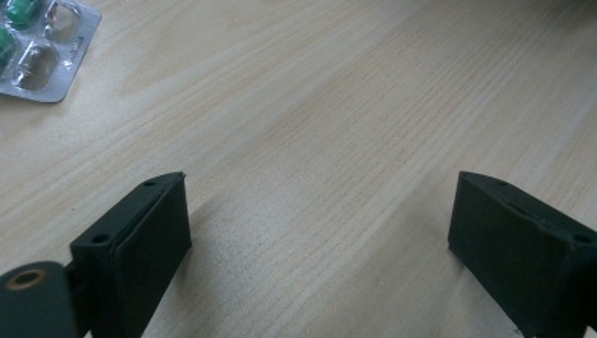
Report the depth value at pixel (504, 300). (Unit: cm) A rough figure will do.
approximately 7 cm
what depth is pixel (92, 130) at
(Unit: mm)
approximately 121 mm
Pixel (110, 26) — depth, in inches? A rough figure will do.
approximately 6 in
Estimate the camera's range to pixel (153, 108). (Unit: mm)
approximately 127 mm
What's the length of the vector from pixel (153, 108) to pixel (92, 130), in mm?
approximately 23 mm
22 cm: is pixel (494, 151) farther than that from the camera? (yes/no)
no
